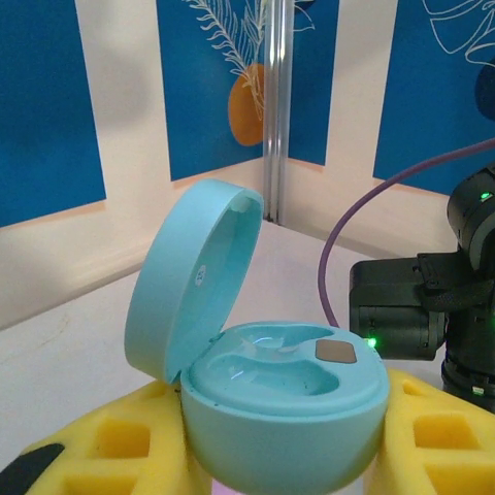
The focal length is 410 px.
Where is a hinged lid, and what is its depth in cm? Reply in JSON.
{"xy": [171, 296], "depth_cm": 6.9}
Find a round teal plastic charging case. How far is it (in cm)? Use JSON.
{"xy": [286, 397], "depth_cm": 6.9}
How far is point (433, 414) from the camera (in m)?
0.073
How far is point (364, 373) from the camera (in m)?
0.077
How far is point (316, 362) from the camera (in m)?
0.081
